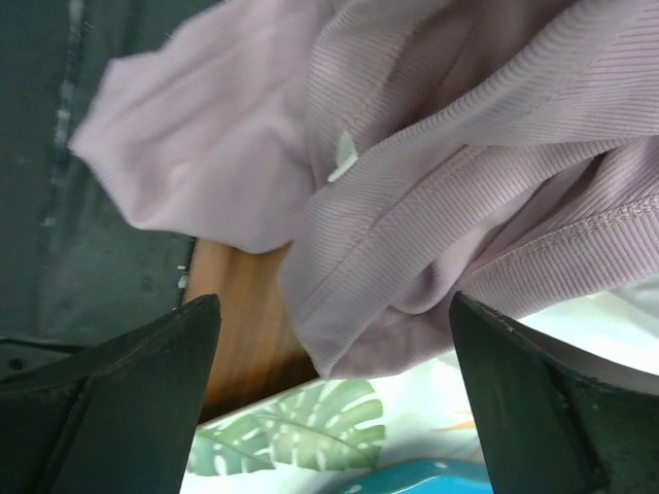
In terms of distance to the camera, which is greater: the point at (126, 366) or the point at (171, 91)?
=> The point at (171, 91).
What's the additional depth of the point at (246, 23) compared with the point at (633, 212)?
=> About 2 inches.
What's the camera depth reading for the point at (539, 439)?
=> About 3 inches.
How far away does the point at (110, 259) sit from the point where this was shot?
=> About 7 inches.
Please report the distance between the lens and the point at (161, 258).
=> About 8 inches.
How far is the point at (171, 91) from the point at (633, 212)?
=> About 7 inches.
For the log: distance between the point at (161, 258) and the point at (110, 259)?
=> About 1 inch.
